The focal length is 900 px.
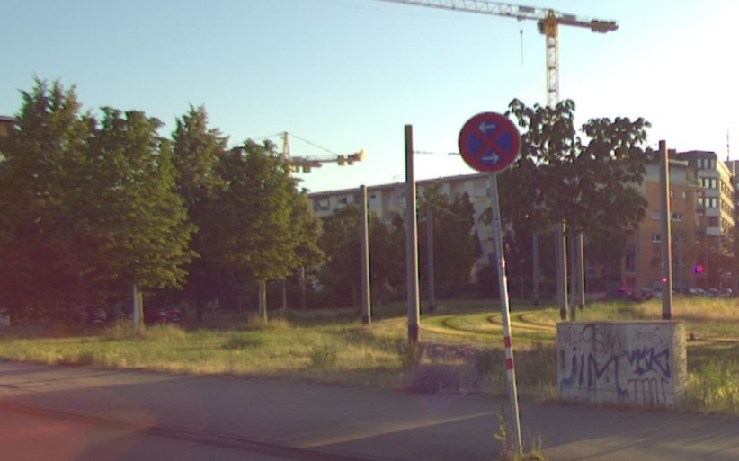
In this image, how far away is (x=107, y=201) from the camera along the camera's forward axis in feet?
112

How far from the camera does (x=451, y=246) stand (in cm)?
6128

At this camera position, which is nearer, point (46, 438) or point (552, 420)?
point (552, 420)

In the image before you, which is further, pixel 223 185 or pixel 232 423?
pixel 223 185

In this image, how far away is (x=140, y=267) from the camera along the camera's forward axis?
34647mm

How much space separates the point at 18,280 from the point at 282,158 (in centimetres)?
1199

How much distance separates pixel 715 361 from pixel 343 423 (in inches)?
183

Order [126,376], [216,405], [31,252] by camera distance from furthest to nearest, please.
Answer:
[31,252] → [126,376] → [216,405]

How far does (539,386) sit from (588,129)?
425 cm

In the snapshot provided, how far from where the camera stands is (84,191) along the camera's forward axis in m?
33.7

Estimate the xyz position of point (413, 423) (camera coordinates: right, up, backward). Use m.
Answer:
(0.50, -2.10, -9.97)

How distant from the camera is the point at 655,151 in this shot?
14728 mm

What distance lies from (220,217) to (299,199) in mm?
7458

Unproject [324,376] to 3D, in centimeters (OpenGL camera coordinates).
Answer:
(-75, -251, -1598)

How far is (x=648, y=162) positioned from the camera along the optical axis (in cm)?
1457

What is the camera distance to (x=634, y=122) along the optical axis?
13056 millimetres

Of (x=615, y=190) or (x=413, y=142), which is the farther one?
(x=413, y=142)

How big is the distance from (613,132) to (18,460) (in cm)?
889

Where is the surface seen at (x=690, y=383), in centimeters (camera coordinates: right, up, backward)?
(381, -176, -1012)

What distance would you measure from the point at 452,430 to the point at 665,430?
7.25 ft

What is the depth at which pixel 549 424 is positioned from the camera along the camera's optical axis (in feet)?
31.0

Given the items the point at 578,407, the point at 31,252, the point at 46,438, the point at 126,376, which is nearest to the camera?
the point at 578,407

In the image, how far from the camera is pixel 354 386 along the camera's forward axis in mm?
14103
